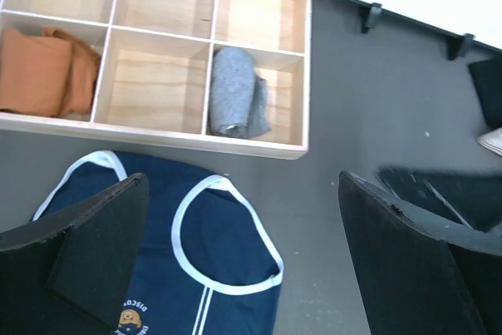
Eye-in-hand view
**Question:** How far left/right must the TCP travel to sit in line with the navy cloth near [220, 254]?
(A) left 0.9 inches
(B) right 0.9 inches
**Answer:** A

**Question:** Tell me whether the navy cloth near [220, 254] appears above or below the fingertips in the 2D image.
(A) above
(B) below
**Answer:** B

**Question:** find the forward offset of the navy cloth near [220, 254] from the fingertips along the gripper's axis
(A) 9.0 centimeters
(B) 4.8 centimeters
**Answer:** B

